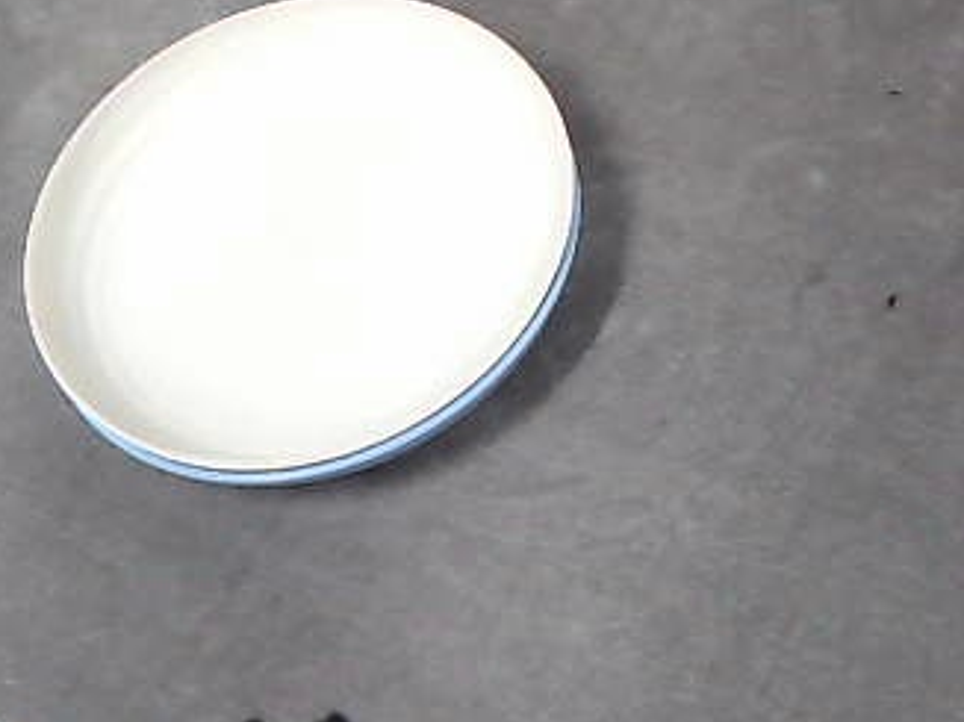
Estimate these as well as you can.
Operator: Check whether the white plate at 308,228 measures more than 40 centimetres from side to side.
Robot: No.
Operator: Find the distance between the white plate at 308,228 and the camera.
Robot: That's 50.0 centimetres.
